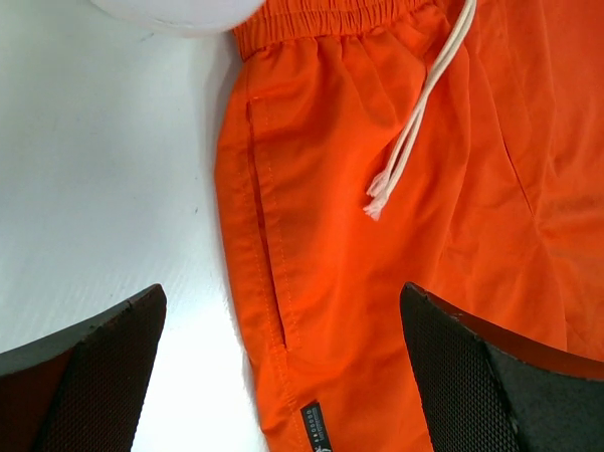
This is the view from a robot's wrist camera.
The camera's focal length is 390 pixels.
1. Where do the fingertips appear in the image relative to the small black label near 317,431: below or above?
above
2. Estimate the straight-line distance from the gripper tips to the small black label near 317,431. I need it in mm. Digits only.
107
